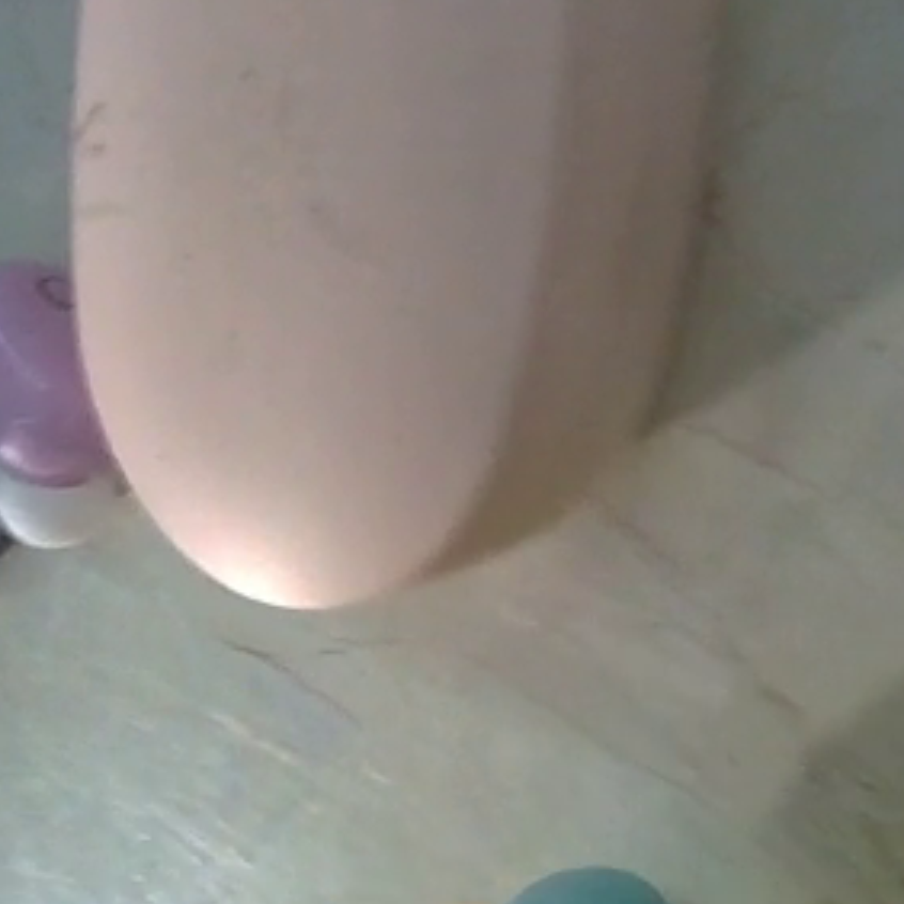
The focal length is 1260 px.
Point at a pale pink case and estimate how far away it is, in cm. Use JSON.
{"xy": [395, 27], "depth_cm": 7.0}
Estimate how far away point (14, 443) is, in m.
0.117
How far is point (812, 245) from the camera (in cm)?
8.6
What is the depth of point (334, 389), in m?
0.076
